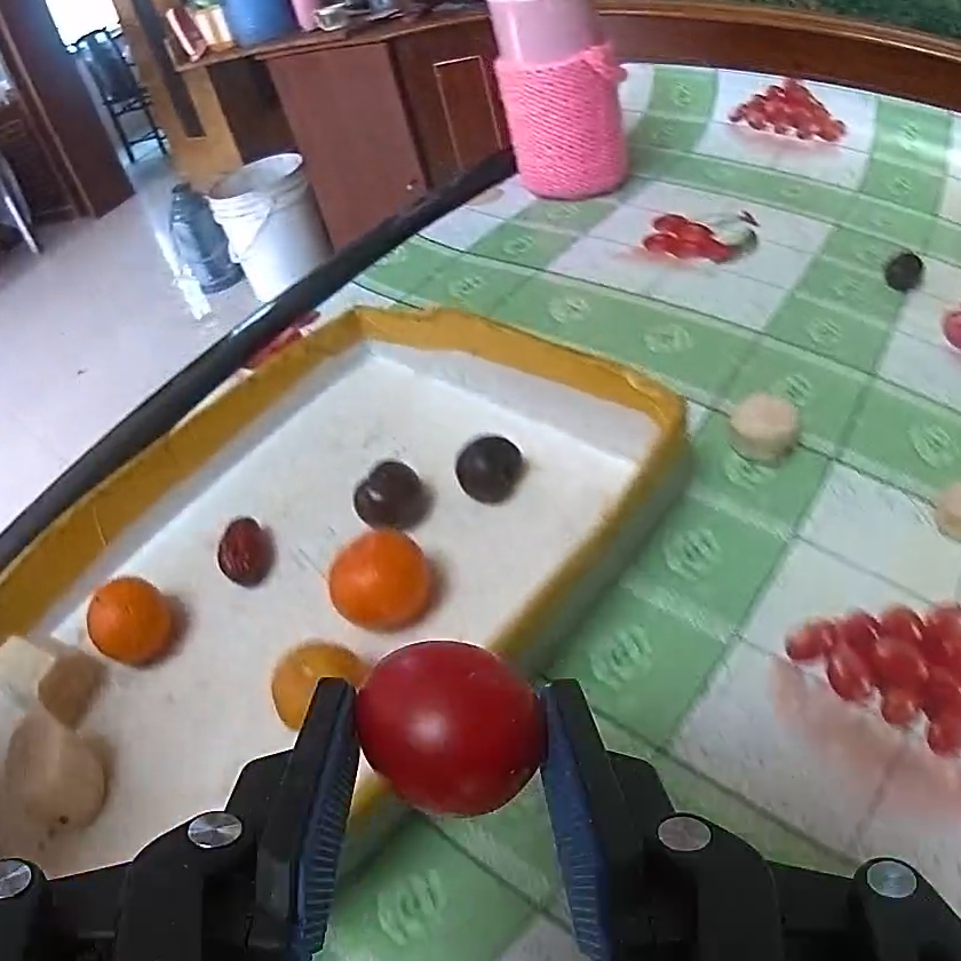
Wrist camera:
The red tomato at (x=449, y=728) measures 3.2 centimetres across.
The camera is separated from the pink knitted flask at (x=560, y=96) by 37.2 centimetres.
Looking through the camera, the red date at (x=244, y=546) is about 27.1 centimetres away.
The distance from the red date at (x=244, y=546) to the pink knitted flask at (x=560, y=96) is 32.5 centimetres.
